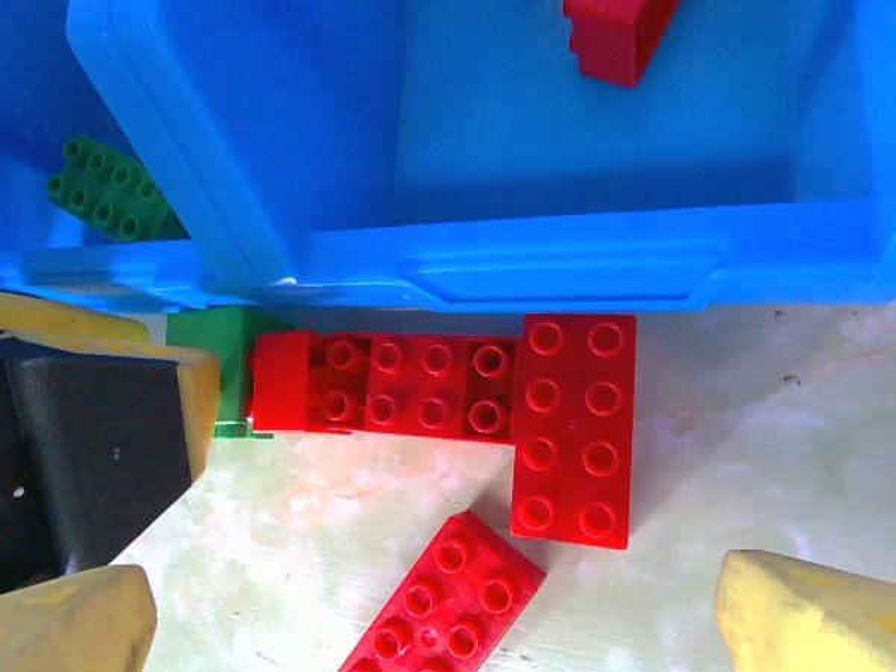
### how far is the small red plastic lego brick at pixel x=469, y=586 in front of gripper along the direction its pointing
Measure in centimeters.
approx. 5.3 centimeters

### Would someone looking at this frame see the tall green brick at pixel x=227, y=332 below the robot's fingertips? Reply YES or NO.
NO

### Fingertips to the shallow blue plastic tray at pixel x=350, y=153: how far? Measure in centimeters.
approx. 13.3 centimeters

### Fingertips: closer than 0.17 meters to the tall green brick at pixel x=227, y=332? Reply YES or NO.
YES

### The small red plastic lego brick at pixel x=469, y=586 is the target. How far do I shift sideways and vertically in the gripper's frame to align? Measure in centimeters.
right: 1.2 centimeters, then down: 5.4 centimeters

